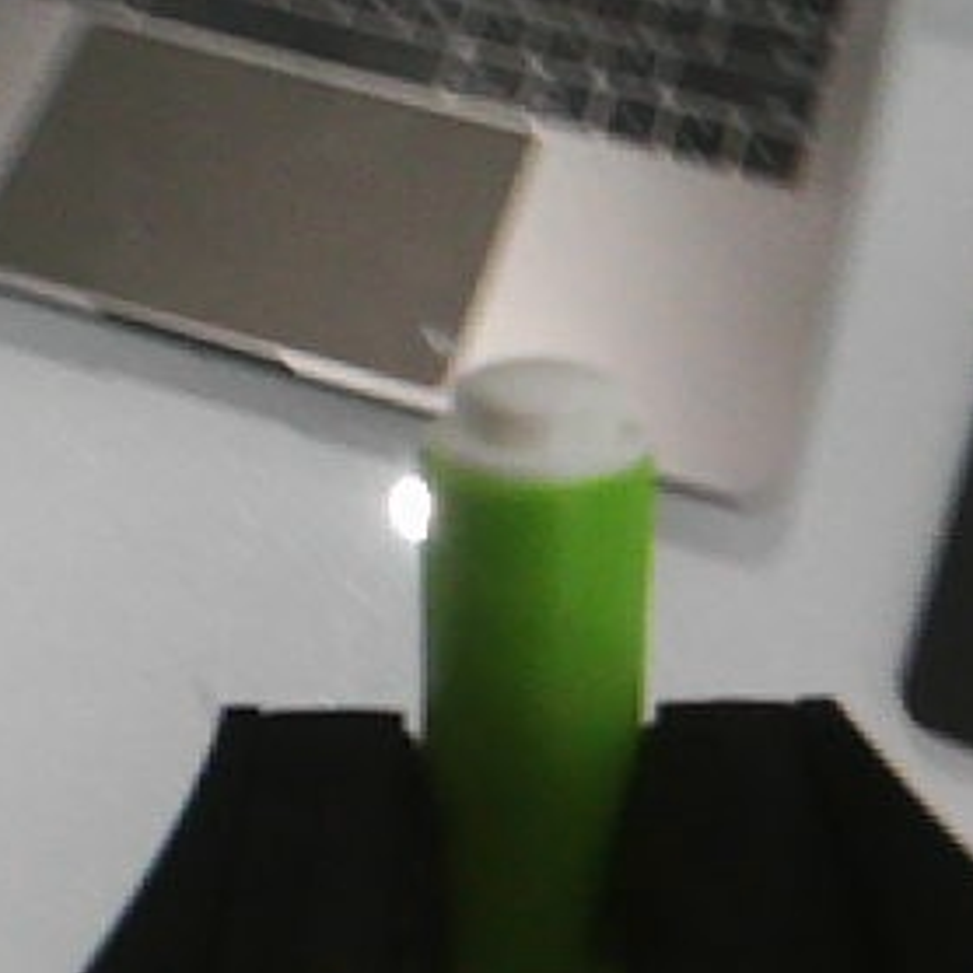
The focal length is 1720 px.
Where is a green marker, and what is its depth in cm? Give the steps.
Pixel: (540, 474)
Edge pixels: (439, 806), (621, 806)
Span in the image = 621 - 439 = 182 px
Real span ≈ 1.1 cm
Depth = focal length · real span / span in the image = 1720 · 1.1 / 182 = 10.4 cm
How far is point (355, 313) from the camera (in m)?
0.444
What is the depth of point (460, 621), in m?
0.103
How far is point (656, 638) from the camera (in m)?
0.406
